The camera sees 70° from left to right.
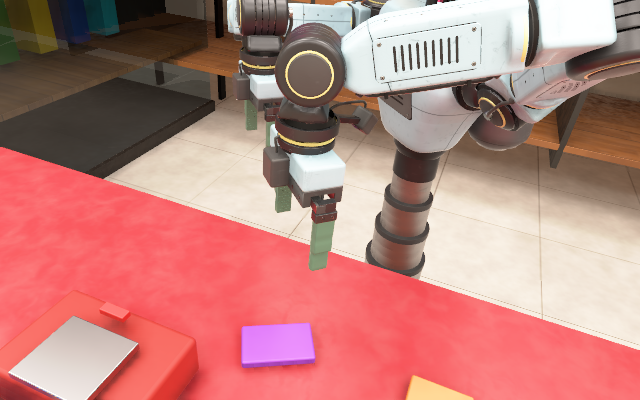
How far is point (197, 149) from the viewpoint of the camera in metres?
2.954

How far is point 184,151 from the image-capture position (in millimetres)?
2918

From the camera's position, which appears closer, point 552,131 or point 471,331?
point 471,331

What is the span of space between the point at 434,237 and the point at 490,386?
1.728 metres

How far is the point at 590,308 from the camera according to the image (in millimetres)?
2029

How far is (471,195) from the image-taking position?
275.1cm

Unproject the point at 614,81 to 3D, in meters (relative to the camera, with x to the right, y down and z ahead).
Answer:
(1.906, -0.767, 2.949)

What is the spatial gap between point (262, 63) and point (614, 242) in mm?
2481

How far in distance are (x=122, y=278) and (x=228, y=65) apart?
91.83 inches

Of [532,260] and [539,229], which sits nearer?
[532,260]

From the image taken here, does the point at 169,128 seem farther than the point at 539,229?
Yes

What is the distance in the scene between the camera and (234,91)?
2.413 feet

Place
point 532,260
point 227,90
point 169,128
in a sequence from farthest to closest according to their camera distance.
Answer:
point 227,90, point 169,128, point 532,260

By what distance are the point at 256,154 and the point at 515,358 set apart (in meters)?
2.412

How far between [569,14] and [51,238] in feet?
2.974

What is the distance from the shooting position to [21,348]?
0.590 m

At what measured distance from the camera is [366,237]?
2.326 metres

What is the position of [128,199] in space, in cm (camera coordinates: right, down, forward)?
(-42.1, -0.1, 100.1)

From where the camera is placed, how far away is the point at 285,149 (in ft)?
1.585

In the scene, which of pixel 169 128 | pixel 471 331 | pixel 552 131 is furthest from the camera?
pixel 169 128

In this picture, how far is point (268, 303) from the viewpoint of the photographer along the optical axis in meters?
0.782

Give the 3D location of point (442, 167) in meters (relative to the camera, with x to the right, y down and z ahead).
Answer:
(0.811, -0.215, 3.018)

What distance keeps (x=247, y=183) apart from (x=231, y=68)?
765 mm
